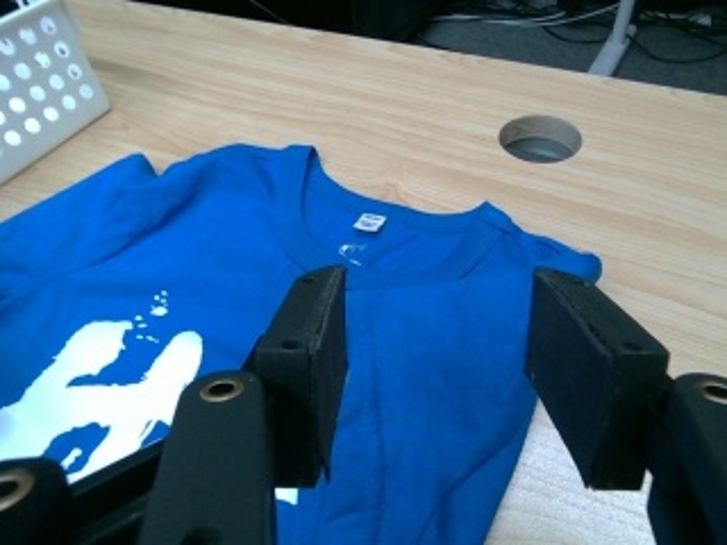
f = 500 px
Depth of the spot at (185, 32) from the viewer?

I'd say 0.460 m.

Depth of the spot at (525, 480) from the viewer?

I'd say 0.173 m.

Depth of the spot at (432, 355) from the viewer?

I'd say 0.196 m.

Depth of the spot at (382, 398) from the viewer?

I'd say 0.192 m.

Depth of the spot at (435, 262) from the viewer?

I'd say 0.241 m.

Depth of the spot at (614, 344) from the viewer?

I'd say 0.070 m.

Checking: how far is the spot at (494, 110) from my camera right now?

The camera is 0.322 m from the spot at (494, 110).

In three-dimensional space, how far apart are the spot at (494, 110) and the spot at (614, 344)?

I'd say 0.283 m.

